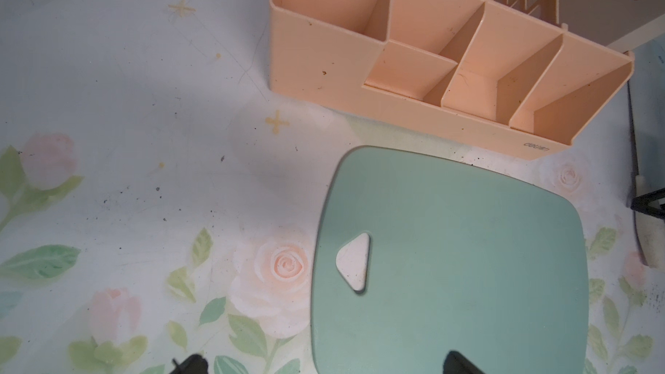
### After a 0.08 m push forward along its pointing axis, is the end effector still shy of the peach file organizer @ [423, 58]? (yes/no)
Yes.

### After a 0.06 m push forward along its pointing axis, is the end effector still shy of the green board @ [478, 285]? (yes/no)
Yes.

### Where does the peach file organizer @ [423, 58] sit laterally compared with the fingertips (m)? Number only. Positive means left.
-0.085

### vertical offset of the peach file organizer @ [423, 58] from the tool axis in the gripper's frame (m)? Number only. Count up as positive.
0.102

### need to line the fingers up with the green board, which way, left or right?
right

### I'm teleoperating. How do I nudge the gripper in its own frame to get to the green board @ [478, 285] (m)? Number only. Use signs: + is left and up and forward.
(-0.171, -0.110, 0.147)

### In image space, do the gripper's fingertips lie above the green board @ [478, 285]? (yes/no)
No.

